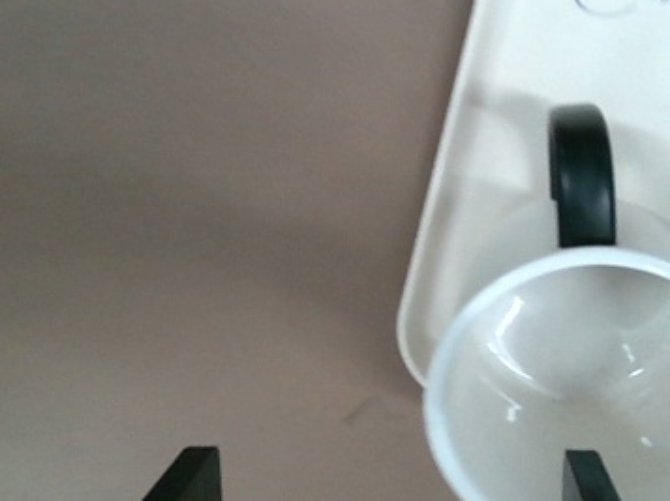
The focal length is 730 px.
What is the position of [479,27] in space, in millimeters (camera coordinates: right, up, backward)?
(50, 77, -243)

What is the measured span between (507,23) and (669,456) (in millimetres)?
151

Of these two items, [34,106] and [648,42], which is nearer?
[648,42]

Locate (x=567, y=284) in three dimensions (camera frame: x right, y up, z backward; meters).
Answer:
(0.087, -0.013, -0.265)

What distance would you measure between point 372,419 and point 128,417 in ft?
0.357

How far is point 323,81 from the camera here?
10.52 inches

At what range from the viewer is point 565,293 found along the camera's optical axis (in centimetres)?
26.6

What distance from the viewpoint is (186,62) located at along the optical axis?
10.93 inches

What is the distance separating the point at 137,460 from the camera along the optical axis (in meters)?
0.341

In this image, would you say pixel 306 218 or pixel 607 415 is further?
pixel 306 218

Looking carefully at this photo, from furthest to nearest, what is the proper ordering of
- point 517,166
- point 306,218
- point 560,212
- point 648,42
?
1. point 306,218
2. point 517,166
3. point 648,42
4. point 560,212

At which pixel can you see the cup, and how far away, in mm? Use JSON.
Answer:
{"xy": [599, 398], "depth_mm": 271}

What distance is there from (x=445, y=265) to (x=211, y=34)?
0.399 feet

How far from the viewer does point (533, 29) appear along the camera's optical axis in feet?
0.788

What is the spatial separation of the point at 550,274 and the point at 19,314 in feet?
0.734

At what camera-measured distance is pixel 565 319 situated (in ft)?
0.885

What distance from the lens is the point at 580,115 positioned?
18.5cm

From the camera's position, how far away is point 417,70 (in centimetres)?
25.8
